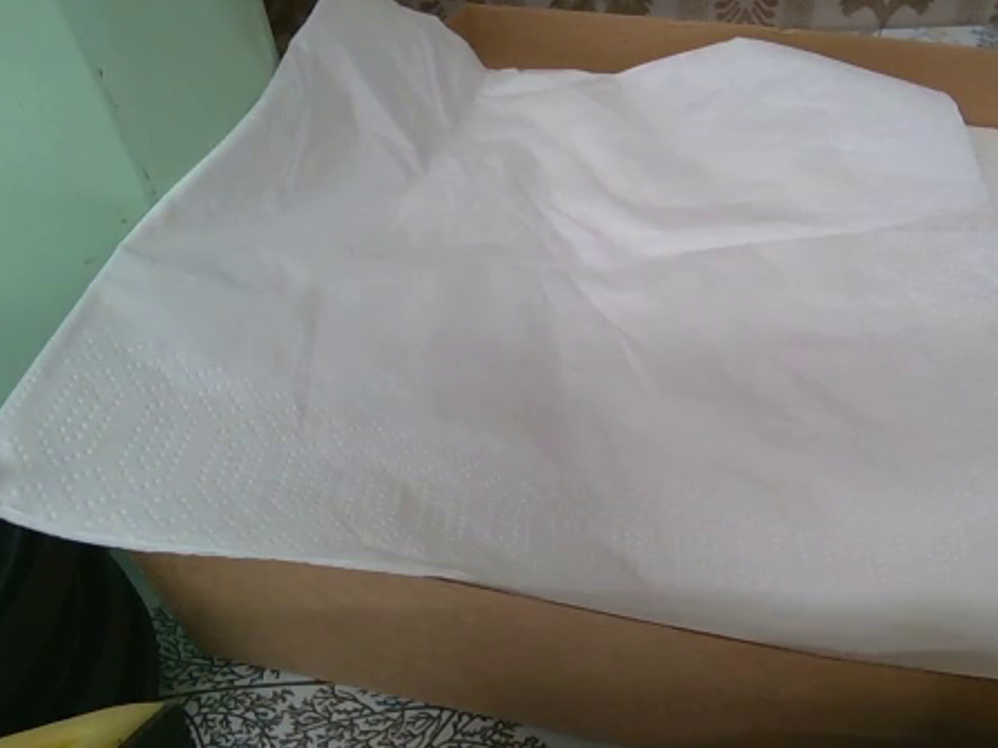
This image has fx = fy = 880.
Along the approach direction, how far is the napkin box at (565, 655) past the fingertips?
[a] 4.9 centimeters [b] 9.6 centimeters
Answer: [a] 4.9 centimeters
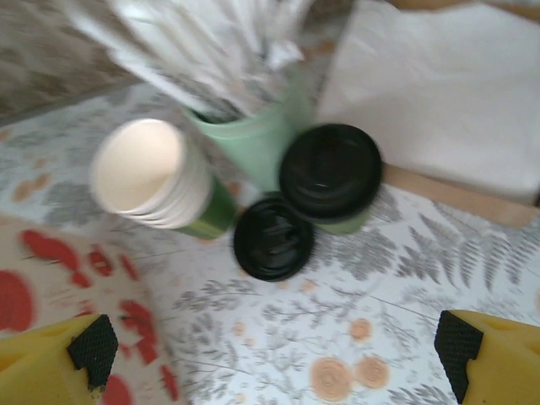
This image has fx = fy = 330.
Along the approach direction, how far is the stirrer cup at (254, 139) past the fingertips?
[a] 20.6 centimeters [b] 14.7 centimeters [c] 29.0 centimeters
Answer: [a] 20.6 centimeters
